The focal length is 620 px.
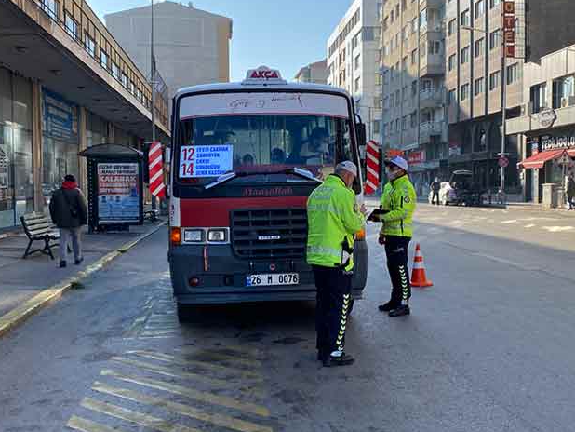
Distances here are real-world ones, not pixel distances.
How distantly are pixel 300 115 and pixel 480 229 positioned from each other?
15256 mm

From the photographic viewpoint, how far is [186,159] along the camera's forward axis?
6.92 m

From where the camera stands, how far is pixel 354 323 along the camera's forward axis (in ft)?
23.8

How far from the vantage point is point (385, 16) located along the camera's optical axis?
77.6 m

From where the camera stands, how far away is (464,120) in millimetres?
52952

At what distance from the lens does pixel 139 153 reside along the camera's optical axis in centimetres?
1978

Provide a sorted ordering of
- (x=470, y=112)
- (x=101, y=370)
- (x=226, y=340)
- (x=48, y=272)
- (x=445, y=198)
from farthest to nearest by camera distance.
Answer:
(x=470, y=112) > (x=445, y=198) > (x=48, y=272) > (x=226, y=340) > (x=101, y=370)

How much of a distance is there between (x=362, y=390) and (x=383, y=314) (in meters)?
2.98

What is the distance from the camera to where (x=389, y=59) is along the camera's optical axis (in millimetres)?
76416

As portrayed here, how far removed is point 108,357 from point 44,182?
1755 cm

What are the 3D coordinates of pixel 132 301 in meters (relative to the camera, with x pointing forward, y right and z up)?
(8.93, -2.21, -1.22)

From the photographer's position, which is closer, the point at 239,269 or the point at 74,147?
the point at 239,269

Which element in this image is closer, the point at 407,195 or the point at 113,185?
the point at 407,195

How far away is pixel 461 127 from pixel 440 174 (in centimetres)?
656

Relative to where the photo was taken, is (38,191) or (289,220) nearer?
(289,220)

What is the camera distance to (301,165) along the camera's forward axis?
6959 mm

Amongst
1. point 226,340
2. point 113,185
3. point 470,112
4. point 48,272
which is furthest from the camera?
point 470,112

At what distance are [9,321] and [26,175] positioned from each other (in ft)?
46.9

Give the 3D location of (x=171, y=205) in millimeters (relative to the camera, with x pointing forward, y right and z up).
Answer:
(6822, -1265, 117)

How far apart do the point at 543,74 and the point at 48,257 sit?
112 ft

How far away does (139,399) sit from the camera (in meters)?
4.72

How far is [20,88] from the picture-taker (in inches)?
780

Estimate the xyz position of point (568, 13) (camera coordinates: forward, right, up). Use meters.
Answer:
(43.08, 19.47, 14.00)
